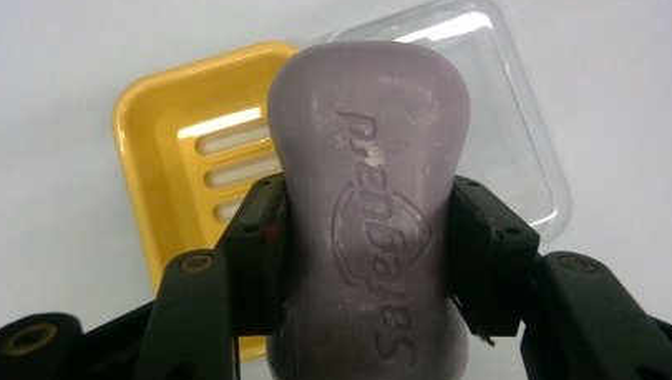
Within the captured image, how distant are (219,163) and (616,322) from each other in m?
0.161

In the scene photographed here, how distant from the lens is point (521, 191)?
0.186 meters

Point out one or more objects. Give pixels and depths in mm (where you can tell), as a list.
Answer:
- clear plastic lid [496,100]
- yellow slotted soap dish [186,150]: 175 mm

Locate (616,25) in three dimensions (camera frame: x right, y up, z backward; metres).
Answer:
(0.147, 0.086, -0.189)

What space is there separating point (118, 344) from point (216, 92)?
12.6 cm

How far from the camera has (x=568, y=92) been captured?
188 mm

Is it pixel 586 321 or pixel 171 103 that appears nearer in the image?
pixel 586 321

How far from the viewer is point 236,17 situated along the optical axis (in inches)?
7.40

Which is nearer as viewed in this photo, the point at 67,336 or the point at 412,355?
the point at 67,336

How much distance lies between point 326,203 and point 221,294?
0.095 ft

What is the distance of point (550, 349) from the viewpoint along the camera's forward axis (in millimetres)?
64

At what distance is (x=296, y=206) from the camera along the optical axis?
8.4 centimetres

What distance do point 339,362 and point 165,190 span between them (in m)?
0.125

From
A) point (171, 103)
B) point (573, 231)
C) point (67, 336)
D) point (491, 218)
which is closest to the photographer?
point (67, 336)

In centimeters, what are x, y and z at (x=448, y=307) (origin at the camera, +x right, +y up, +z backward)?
(2.6, -2.7, -8.2)

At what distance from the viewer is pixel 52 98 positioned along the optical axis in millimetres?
186

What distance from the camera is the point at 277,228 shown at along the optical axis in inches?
3.11

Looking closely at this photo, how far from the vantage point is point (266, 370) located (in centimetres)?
18.4
